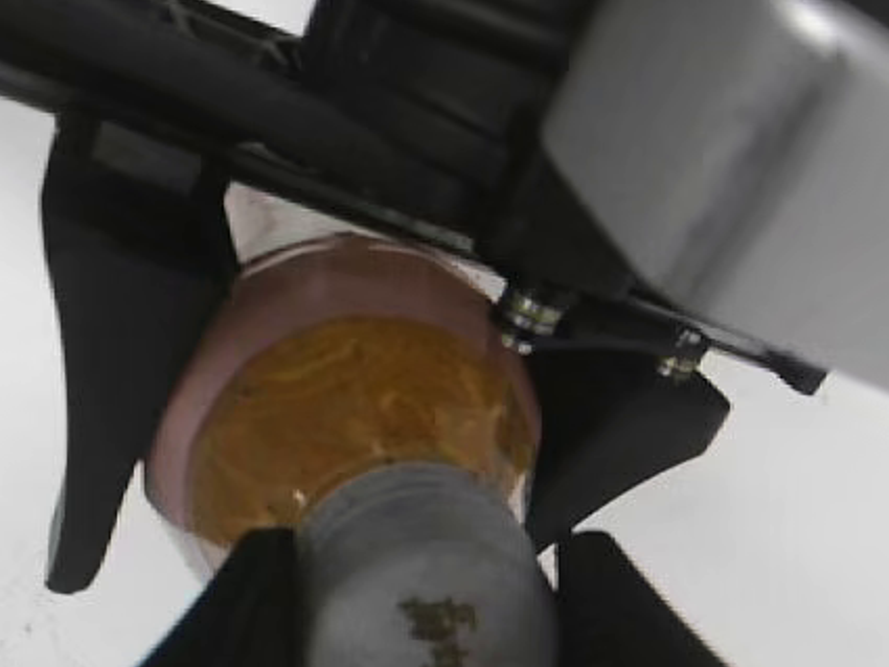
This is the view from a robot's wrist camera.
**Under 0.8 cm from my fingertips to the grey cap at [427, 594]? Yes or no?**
no

